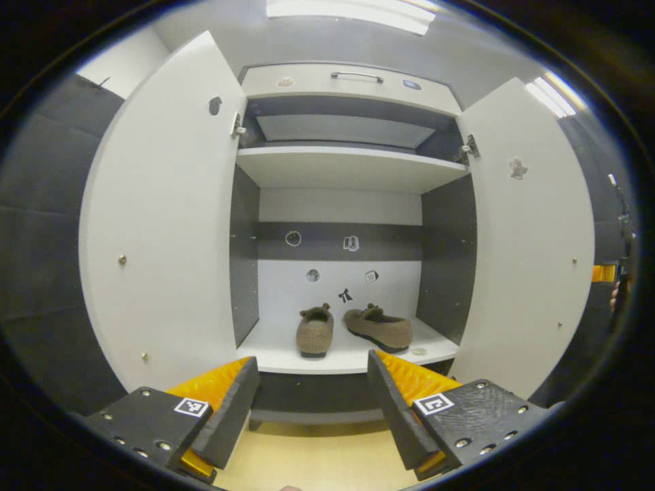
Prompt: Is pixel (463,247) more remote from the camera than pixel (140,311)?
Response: yes

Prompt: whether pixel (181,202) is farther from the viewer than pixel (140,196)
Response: yes

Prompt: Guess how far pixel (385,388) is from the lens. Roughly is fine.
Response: 10 cm

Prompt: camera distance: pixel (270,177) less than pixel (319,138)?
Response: yes

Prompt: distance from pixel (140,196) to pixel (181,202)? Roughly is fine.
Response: 7 cm

